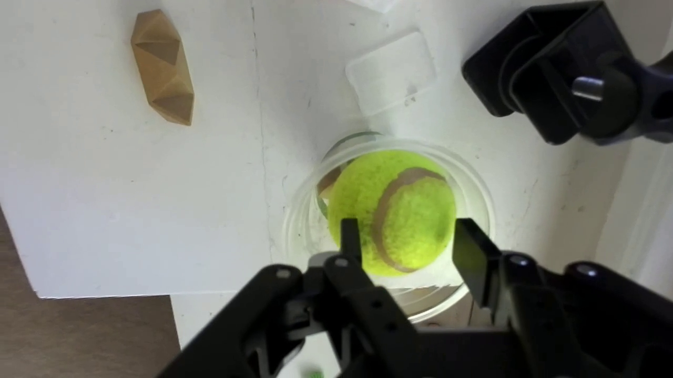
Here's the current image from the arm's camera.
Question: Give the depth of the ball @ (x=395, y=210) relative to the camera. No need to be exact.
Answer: Approximately 0.17 meters

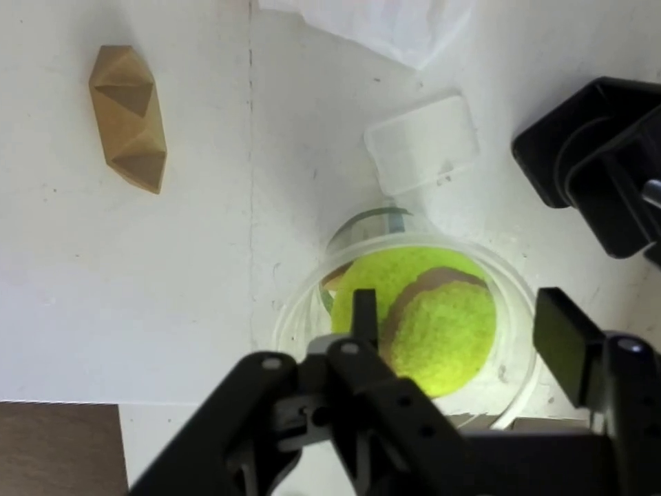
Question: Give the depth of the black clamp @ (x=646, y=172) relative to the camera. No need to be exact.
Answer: Approximately 0.18 meters

